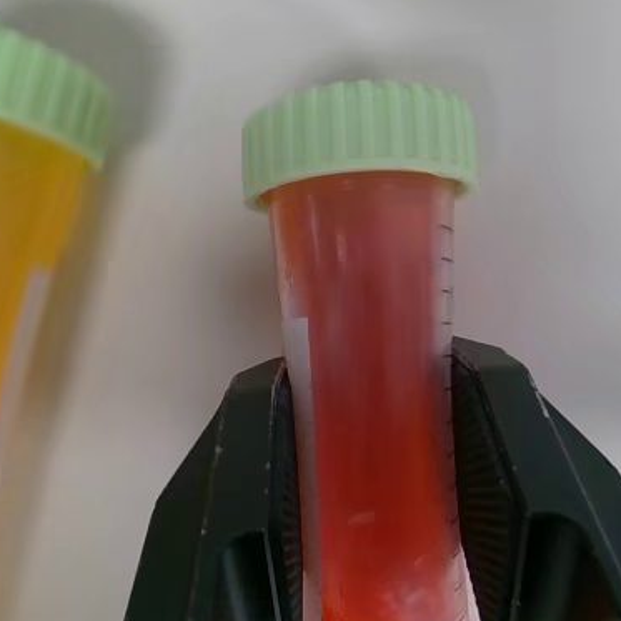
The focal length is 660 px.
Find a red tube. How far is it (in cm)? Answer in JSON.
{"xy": [360, 237], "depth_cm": 8.2}
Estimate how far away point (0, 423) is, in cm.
10.2
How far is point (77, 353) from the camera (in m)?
0.111
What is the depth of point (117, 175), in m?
0.109
